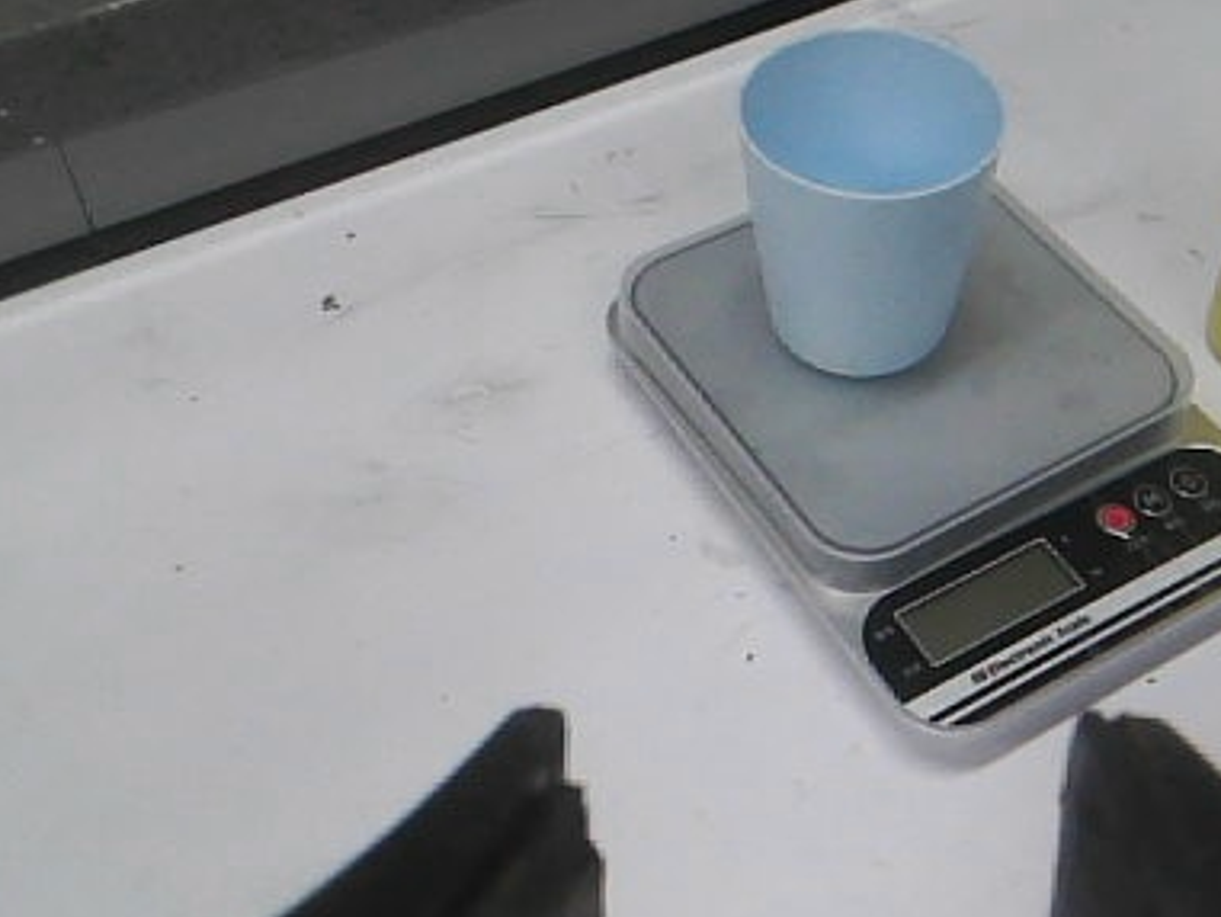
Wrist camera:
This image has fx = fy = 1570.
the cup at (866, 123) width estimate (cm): 6.3
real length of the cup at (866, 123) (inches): 4.0
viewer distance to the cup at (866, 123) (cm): 46.4
